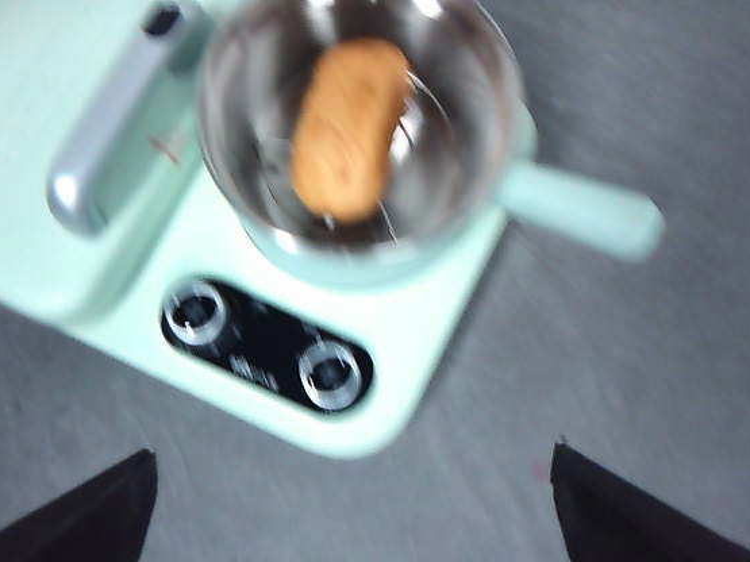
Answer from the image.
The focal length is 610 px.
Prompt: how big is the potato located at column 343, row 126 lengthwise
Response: about 0.090 m

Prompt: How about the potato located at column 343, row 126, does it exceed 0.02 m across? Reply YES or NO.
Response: YES

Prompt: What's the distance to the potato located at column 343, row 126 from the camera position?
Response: about 0.287 m

